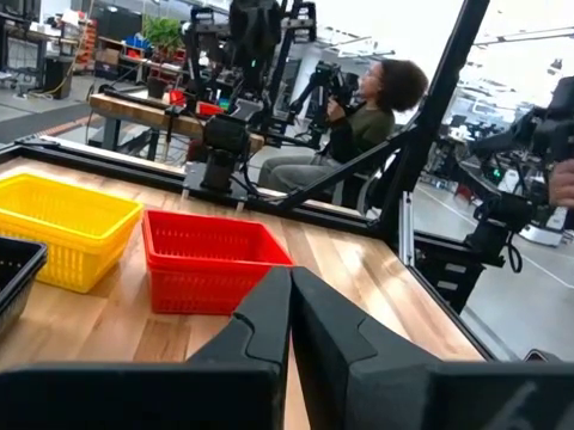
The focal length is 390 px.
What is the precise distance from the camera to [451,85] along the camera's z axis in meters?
0.730

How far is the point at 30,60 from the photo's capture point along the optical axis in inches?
176.31

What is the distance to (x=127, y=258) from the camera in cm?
47.0

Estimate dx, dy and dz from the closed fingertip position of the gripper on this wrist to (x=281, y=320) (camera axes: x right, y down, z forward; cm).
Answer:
(-0.3, -0.1, -3.9)

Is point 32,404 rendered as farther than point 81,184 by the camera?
No

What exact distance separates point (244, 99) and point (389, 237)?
0.403m

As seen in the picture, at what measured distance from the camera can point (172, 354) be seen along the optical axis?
34.5cm

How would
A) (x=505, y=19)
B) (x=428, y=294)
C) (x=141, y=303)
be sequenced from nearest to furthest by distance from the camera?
(x=141, y=303), (x=428, y=294), (x=505, y=19)

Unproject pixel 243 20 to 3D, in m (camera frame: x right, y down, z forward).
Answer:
(-0.067, -0.293, 0.580)

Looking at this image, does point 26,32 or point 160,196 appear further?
point 26,32

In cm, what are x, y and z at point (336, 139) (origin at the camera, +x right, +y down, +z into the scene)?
(25.0, -39.0, 201.7)

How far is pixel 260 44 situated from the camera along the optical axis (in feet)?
1.939

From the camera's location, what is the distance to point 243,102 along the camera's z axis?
70.9cm

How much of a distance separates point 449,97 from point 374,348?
77.0cm

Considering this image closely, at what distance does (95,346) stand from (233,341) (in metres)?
0.321

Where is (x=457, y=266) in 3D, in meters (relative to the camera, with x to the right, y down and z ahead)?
(0.364, 0.112, 0.856)

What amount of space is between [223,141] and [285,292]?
2.182 ft

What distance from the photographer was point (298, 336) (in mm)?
88

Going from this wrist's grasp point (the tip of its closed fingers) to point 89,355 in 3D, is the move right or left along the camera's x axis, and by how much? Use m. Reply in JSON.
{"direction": "left", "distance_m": 0.170}

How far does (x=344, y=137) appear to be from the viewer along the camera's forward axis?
1.999m

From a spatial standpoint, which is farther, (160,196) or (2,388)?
(160,196)

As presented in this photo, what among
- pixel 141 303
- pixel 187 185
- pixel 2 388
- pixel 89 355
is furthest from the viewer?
pixel 187 185

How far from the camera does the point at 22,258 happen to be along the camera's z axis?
0.318 metres

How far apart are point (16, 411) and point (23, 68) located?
5763 millimetres

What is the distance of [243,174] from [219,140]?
0.282ft

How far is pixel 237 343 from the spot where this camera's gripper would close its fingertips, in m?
0.049

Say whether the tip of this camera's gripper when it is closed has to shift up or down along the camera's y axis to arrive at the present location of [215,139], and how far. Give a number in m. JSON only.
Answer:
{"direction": "up", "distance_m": 0.162}
